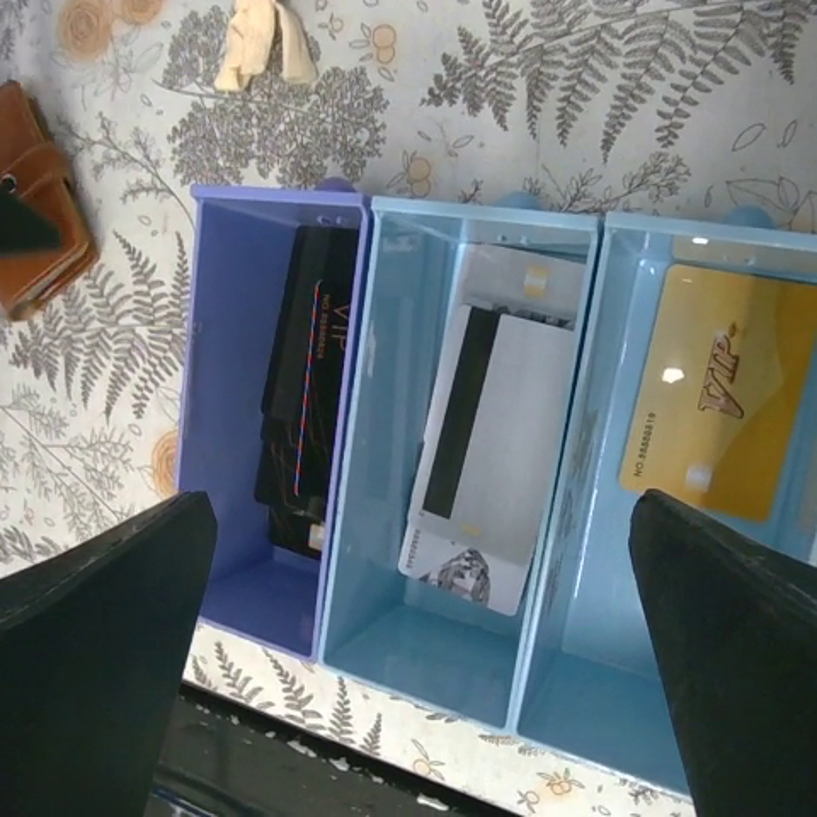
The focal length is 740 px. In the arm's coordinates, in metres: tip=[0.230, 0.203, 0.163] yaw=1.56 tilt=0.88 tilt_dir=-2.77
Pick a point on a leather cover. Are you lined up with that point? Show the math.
Leather cover: pixel (2, 140)
Going straight down, the gripper lands at: (589, 434)
Gap right in the picture ≈ -0.311 m
Gap up in the picture ≈ 0.149 m
Picture right, in the arm's axes = (cos(yaw), sin(yaw)) = (cos(1.56), sin(1.56)) = (0.011, 1.000)
Picture up, in the arm's axes = (-sin(yaw), cos(yaw)) = (-1.000, 0.011)
Move = gap right · picture right + gap up · picture up = -0.311 · (0.011, 1.000) + 0.149 · (-1.000, 0.011) = (-0.152, -0.309) m
Target = tip + move = (0.230, 0.203) + (-0.152, -0.309) = (0.078, -0.106) m
Length of the move = √((-0.152)² + (-0.309)²) = 0.344 m
Lined up (within 0.02 m)? 0.344 ≥ 0.02, so no
